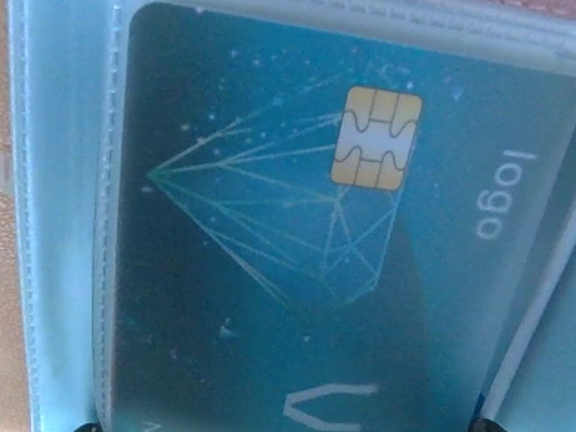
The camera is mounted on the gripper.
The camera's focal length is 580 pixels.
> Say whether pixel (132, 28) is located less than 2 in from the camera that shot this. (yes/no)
No
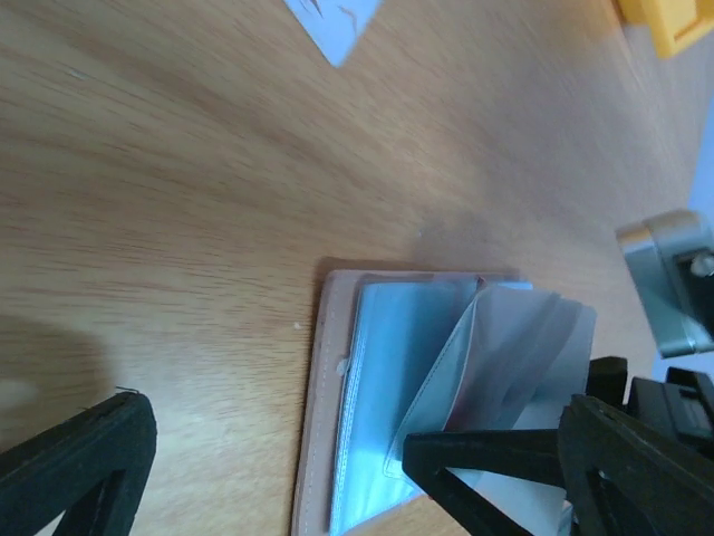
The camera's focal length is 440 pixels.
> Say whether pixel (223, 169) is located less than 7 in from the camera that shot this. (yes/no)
Yes
